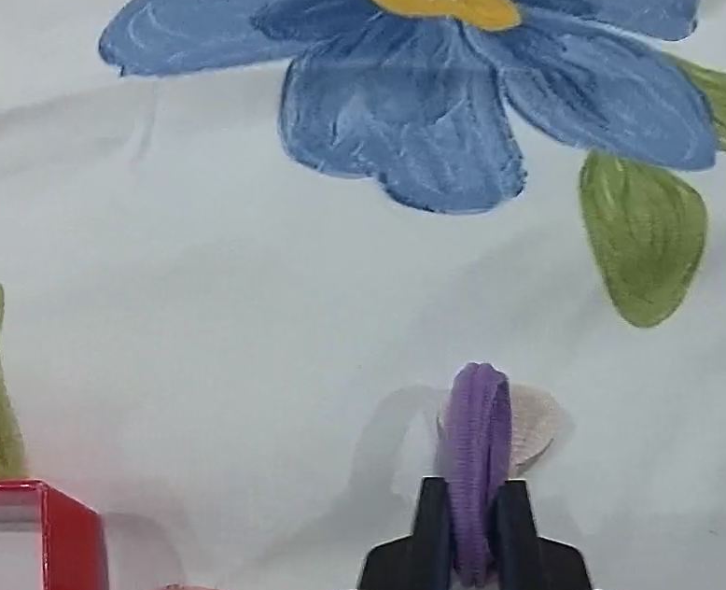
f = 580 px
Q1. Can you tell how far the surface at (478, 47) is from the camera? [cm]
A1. 21.8 centimetres

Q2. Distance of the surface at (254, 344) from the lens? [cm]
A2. 15.0 centimetres

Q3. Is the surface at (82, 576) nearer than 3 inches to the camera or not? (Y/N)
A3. N

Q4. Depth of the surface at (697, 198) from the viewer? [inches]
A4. 7.1 inches

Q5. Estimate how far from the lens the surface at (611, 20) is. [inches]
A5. 9.6 inches

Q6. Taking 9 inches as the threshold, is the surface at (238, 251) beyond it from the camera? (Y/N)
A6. N

